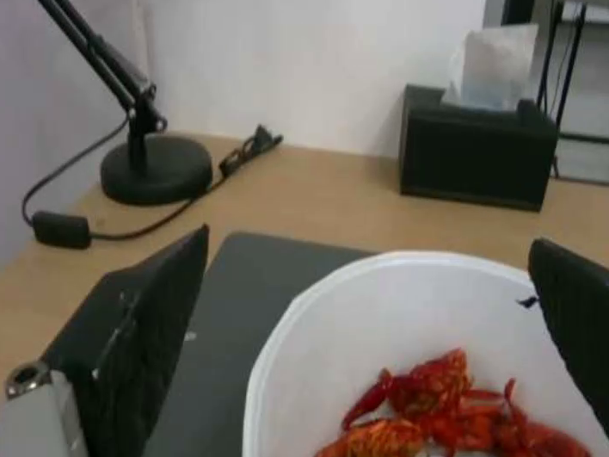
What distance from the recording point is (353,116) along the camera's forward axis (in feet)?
2.291

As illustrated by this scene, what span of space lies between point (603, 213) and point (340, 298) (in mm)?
508

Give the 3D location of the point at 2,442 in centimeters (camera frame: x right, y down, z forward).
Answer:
(-4.7, 2.5, 6.6)

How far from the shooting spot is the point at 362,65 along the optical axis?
0.670m

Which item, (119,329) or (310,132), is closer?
(119,329)

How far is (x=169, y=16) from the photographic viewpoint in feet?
2.311

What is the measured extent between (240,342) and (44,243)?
26.4 cm

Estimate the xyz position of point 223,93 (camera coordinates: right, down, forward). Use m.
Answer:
(-0.135, -0.172, 0.726)

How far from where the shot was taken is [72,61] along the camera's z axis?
74.0 cm

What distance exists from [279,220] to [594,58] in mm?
2792

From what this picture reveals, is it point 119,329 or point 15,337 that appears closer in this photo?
point 119,329

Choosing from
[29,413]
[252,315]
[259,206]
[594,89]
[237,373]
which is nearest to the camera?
[29,413]

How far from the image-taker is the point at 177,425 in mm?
301

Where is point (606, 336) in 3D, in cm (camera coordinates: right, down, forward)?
(6.9, 1.8, 8.9)

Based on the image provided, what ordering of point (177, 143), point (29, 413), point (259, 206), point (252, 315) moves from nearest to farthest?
point (29, 413) < point (252, 315) < point (259, 206) < point (177, 143)

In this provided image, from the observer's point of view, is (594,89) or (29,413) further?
(594,89)

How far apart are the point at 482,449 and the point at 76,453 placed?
267mm

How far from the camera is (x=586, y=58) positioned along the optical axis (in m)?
2.490

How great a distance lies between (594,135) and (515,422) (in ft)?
9.913

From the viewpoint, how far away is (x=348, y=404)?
29.1 cm

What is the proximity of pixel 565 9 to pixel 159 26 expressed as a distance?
2363mm

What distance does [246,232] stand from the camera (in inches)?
19.76

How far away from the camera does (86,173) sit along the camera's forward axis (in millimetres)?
796
